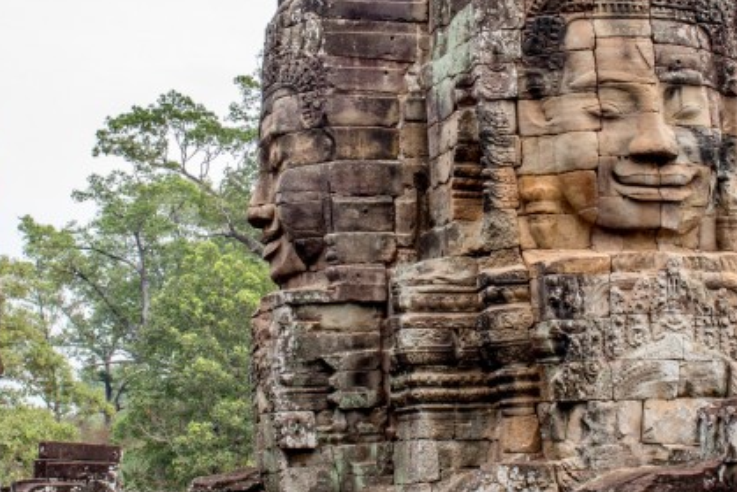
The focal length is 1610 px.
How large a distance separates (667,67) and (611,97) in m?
0.46

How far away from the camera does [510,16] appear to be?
35.9ft

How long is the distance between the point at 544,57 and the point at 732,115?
148cm

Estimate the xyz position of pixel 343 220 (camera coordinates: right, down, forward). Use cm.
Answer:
(-18, -19, 1197)

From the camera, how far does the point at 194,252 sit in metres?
29.7

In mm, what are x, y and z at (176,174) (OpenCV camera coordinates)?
(-4051, -1510, 34187)

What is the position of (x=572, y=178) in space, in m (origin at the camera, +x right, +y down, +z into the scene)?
(1.37, -0.45, 10.76)

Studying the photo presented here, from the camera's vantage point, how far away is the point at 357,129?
39.7 feet

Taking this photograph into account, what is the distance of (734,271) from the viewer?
1081 centimetres

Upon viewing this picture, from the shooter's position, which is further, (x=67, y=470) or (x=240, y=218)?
(x=240, y=218)

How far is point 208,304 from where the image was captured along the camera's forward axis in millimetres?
29074

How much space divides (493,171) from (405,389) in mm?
1684

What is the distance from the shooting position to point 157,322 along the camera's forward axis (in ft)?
99.4

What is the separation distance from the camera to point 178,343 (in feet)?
93.9

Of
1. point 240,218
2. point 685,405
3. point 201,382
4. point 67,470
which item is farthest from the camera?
point 240,218

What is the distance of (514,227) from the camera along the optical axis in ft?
35.5

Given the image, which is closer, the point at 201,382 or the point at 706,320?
the point at 706,320

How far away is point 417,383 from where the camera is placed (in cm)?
1120

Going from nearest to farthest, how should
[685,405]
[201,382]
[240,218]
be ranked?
1. [685,405]
2. [201,382]
3. [240,218]

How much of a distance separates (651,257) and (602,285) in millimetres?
489

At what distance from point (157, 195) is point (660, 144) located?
2495cm

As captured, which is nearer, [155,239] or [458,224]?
[458,224]

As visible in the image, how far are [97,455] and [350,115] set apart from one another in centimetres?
642
